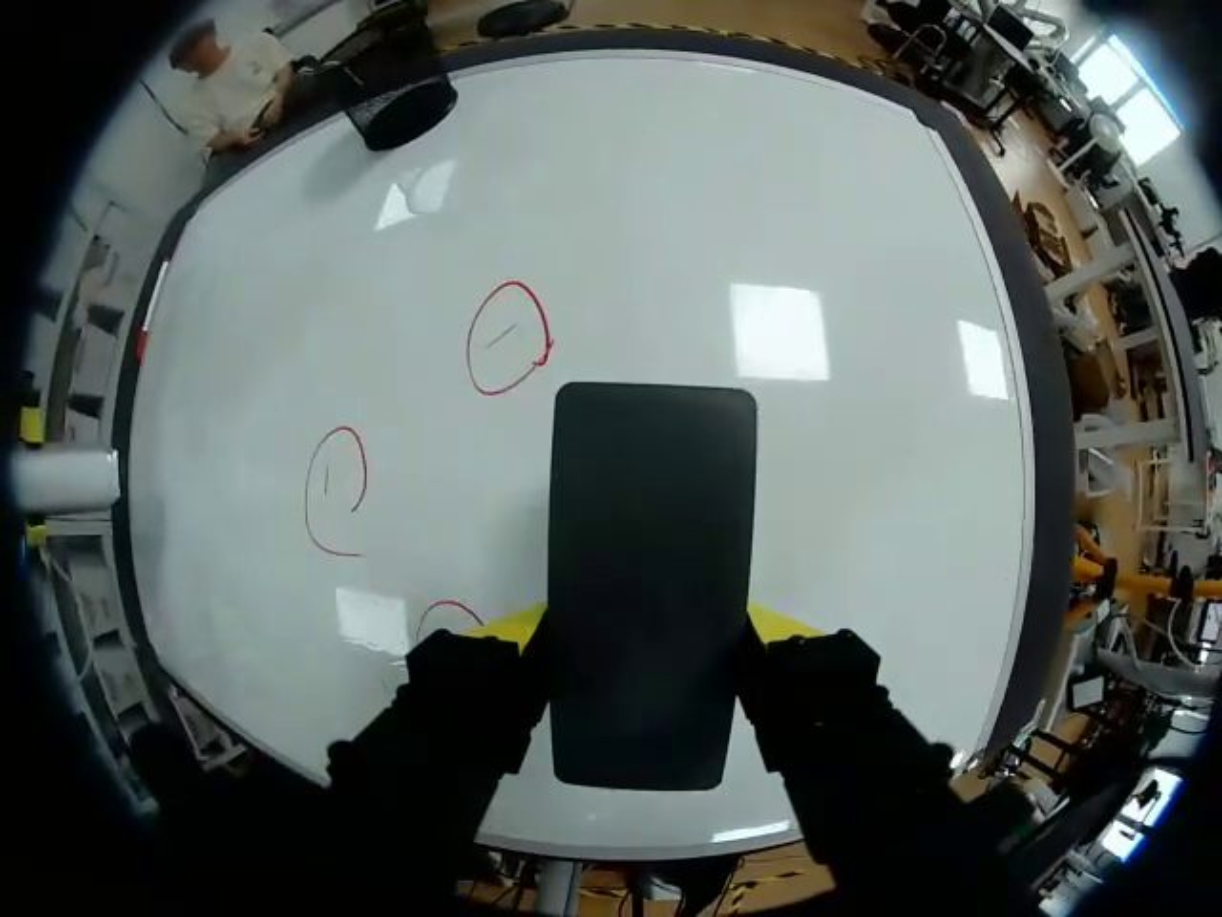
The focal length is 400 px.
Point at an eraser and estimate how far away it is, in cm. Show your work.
Position in the image: (650, 575)
Edge pixels: (549, 582), (748, 592)
Size in pixels = sqrt((748 - 549)**2 + (592 - 582)**2) = 199 px
Actual size ~ 4.9 cm
Distance = focal length * actual size / size in pixels = 400 * 4.9 / 199 = 9.8 cm
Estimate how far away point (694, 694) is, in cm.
9.0
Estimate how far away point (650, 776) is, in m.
0.088
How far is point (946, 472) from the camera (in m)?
0.178
